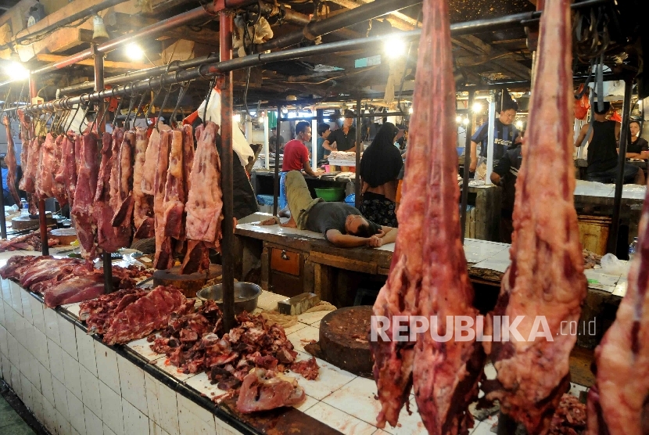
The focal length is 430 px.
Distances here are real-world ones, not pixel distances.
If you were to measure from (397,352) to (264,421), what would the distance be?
101 centimetres

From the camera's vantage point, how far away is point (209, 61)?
2.97 metres

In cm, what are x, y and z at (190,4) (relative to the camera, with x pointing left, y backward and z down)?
(121, -391, -192)

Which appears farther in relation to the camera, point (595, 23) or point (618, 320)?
point (595, 23)

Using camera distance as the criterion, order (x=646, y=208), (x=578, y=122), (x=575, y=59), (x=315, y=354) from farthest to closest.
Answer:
(x=578, y=122), (x=315, y=354), (x=575, y=59), (x=646, y=208)

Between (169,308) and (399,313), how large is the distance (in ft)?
8.38

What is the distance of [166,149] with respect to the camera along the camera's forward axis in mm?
3264

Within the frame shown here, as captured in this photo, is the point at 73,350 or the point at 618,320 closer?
the point at 618,320

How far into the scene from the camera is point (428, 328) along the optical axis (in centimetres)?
150

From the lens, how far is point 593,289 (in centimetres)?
420

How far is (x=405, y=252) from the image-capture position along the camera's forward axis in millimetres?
1611

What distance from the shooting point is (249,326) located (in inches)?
123

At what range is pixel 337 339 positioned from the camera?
277 centimetres

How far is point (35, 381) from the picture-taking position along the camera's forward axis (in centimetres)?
479

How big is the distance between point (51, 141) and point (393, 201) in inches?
219

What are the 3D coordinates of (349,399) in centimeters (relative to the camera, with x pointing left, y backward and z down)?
(-14, -247, 103)

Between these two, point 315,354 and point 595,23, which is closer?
point 595,23

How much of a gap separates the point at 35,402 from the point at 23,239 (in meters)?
2.41

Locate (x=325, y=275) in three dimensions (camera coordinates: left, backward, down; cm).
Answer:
(-2, -625, 83)

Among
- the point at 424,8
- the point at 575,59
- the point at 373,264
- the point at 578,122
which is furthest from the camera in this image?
the point at 578,122

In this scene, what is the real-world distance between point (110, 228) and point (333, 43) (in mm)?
2749

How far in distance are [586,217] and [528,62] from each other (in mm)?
2653

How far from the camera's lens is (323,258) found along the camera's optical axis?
6176 millimetres
